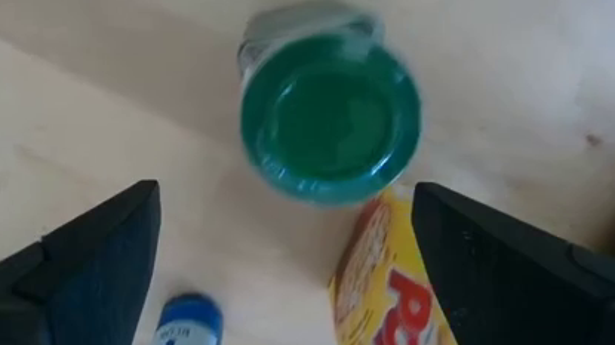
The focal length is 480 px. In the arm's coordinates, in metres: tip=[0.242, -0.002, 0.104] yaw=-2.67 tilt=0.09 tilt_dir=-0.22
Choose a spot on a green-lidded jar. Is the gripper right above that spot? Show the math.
Green-lidded jar: at (329, 125)
Going straight down, the gripper lands at: (292, 182)
Offset right in the image ≈ 0.009 m
Offset up in the image ≈ 0.015 m
Image right, in the arm's axes = (cos(yaw), sin(yaw)) = (cos(-2.67), sin(-2.67)) = (-0.891, -0.454)
Image up, in the arm's axes = (-sin(yaw), cos(yaw)) = (0.454, -0.891)
Move = offset right * image right + offset up * image up = 0.009 * (-0.891, -0.454) + 0.015 * (0.454, -0.891) = (-0.001, -0.017) m
Target = tip + move = (0.242, -0.002) + (-0.001, -0.017) = (0.241, -0.019) m
Distance to move = sqrt((-0.001)^2 + (-0.017)^2) = 0.017 m
Lined up (within 0.02 m)? 0.017 < 0.02, so yes
